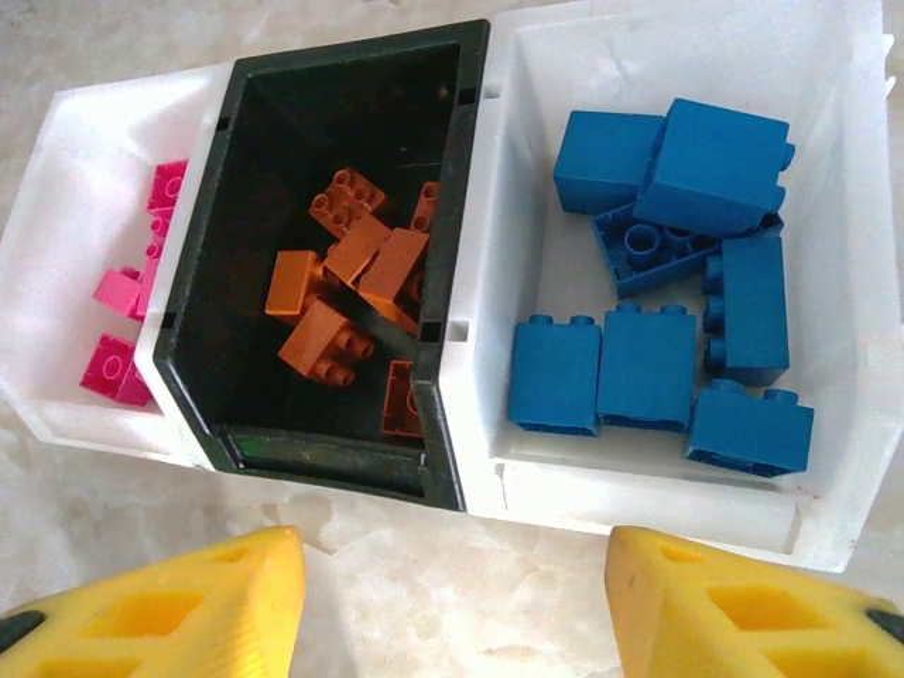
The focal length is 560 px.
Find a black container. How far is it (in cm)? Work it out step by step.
Location: (384, 106)
Edges: (306, 483), (328, 47)
Apparent span = √((328 - 306)² + (483 - 47)²) = 437 px
True span ≈ 18.2 cm
Depth = focal length · true span / apparent span = 560 · 18.2 / 437 = 23.3 cm
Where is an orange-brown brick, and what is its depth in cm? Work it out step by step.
Location: (325, 346)
Edges: (307, 378), (348, 317)
Apparent span = √((348 - 307)² + (378 - 317)²) = 73 px
True span ≈ 3.2 cm
Depth = focal length · true span / apparent span = 560 · 3.2 / 73 = 24.5 cm
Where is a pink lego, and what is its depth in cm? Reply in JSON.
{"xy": [110, 375], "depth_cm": 29.9}
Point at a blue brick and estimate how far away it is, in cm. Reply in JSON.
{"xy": [749, 434], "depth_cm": 16.6}
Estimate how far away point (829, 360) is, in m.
0.16
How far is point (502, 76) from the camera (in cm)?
19.7
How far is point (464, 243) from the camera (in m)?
0.18
